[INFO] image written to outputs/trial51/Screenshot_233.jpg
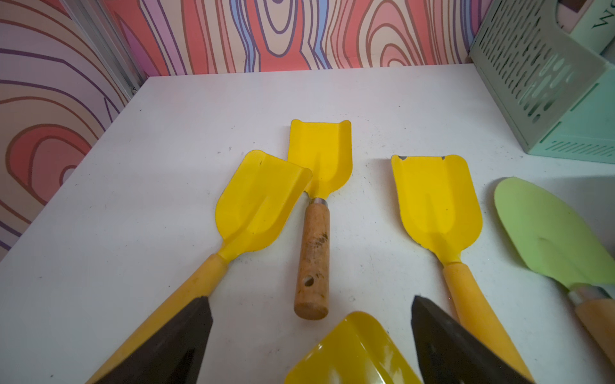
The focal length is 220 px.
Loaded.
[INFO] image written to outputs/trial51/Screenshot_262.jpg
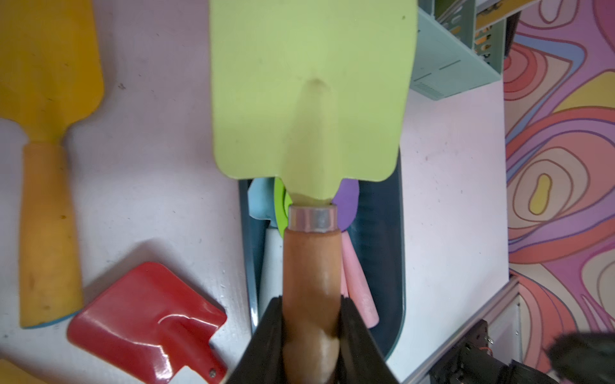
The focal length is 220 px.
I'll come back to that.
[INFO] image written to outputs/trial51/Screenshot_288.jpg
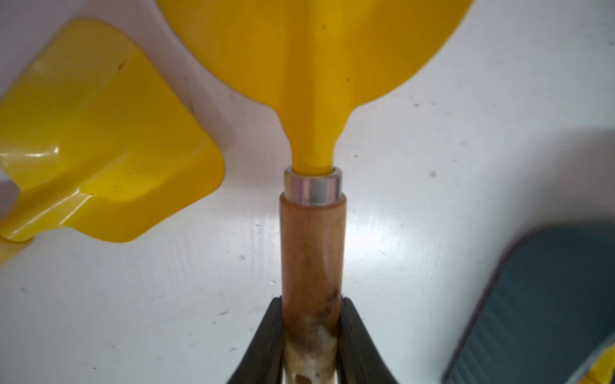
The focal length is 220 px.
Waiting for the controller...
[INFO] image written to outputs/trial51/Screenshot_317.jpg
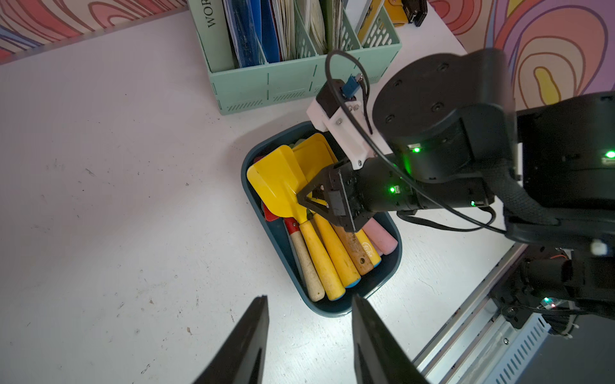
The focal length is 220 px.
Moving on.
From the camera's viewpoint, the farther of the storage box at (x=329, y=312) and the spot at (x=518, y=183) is the storage box at (x=329, y=312).
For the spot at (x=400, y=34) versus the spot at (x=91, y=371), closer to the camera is the spot at (x=91, y=371).
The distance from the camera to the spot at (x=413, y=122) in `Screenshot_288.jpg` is 12.2 cm.
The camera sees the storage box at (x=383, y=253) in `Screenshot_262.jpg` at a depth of 25.4 cm.
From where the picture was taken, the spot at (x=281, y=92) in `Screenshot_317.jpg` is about 37.3 cm away.
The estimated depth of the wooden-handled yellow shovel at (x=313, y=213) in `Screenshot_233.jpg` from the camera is 17.6 cm.
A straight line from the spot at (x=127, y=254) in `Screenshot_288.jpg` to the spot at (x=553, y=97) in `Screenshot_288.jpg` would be 26.9 cm long.
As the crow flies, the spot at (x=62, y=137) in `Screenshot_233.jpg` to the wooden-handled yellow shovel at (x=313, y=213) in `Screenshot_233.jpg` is 34.2 cm.
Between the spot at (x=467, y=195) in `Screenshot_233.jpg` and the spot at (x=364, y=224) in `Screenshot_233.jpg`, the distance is 9.4 cm.
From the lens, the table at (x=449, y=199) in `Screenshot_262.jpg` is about 39.3 cm away.
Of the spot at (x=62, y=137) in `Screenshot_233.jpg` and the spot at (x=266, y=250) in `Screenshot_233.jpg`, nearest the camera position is the spot at (x=266, y=250) in `Screenshot_233.jpg`.
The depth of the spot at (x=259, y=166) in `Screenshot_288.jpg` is 11.9 cm.
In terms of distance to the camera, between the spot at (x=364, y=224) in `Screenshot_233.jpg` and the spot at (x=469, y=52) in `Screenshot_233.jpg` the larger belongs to the spot at (x=469, y=52) in `Screenshot_233.jpg`.
